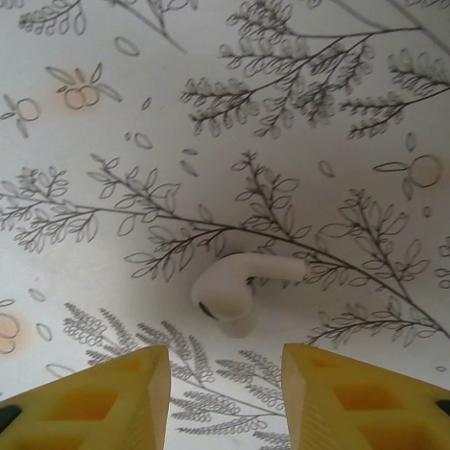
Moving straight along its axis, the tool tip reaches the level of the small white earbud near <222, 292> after 0.6 inches.
